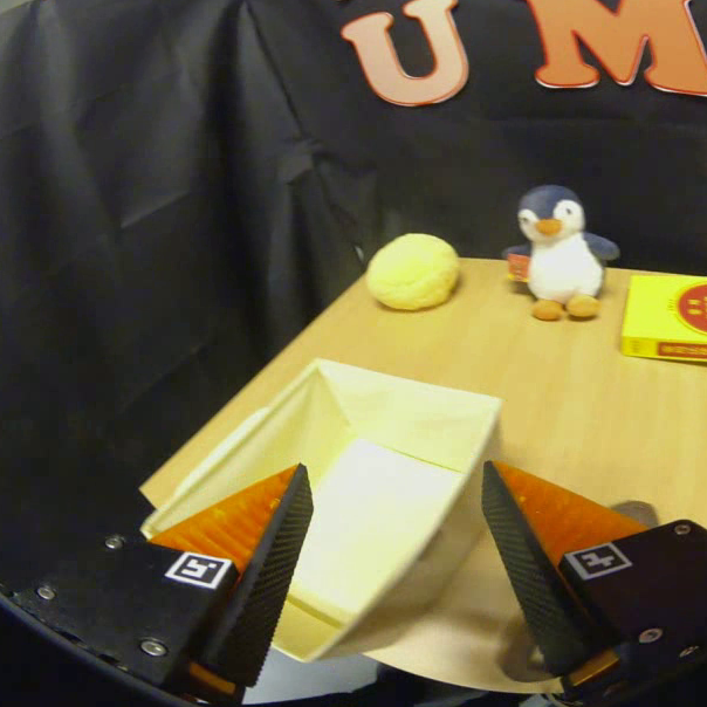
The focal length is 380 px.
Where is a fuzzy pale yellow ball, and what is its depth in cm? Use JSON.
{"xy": [413, 272], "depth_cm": 65.4}
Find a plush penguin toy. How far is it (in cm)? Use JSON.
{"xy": [562, 252], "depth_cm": 55.7}
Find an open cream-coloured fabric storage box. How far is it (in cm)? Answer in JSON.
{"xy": [377, 462], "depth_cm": 41.3}
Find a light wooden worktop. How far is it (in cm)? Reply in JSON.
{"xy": [681, 439], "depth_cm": 32.0}
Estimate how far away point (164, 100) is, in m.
0.70
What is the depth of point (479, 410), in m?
0.29
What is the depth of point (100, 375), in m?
0.68
